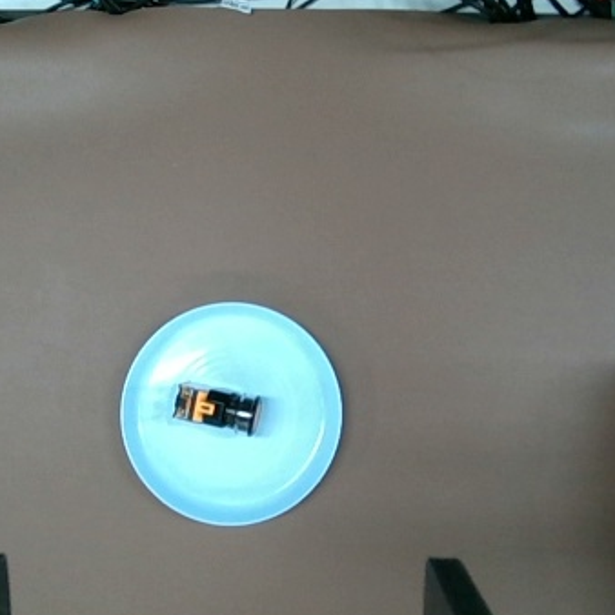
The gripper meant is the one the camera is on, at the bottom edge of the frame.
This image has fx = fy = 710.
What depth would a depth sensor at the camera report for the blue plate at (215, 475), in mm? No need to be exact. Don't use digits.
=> Six hundred one millimetres.
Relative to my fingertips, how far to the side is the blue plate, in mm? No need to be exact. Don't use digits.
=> Twenty-nine millimetres left.
